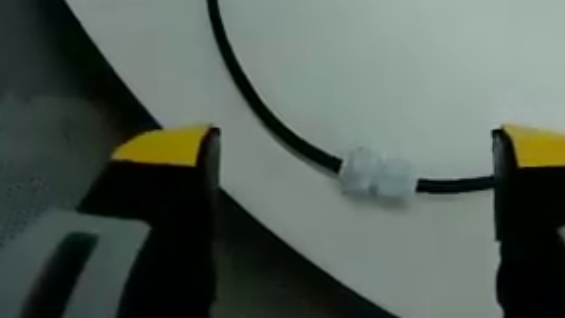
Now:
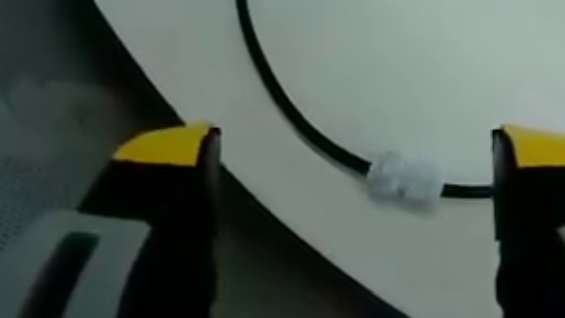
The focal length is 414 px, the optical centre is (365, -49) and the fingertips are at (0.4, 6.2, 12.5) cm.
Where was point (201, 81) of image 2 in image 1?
[177, 90]
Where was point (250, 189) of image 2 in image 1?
[227, 190]
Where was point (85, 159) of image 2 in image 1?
[71, 170]
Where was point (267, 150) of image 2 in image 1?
[243, 151]
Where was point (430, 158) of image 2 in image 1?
[405, 155]
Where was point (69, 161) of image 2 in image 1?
[55, 172]
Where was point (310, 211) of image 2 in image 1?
[287, 210]
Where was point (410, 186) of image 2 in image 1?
[382, 183]
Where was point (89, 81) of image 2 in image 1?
[73, 95]
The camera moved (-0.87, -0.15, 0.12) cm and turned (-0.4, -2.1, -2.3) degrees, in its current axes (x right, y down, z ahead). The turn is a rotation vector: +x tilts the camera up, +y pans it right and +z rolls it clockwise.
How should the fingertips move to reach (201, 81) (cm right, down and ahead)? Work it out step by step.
Match in image 1: (177, 90)
Lens distortion: too large to triangulate
Depth ≈ 20.4 cm
Right of the camera ≈ -8.9 cm
Down from the camera ≈ 7.0 cm
Offset = (right, down, depth) − fingertips = (-8.9, 7.0, 20.4) − (0.4, 6.2, 12.5) = (-9.3, 0.8, 7.9) cm
Between the fingers? no
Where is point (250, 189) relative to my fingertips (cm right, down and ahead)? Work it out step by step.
Match in image 1: (227, 190)
Lens distortion: too large to triangulate
Depth ≈ 17.1 cm
Right of the camera ≈ -5.6 cm
Down from the camera ≈ 11.5 cm
Offset = (right, down, depth) − fingertips = (-5.6, 11.5, 17.1) − (0.4, 6.2, 12.5) = (-6.0, 5.3, 4.6) cm
Between the fingers? no
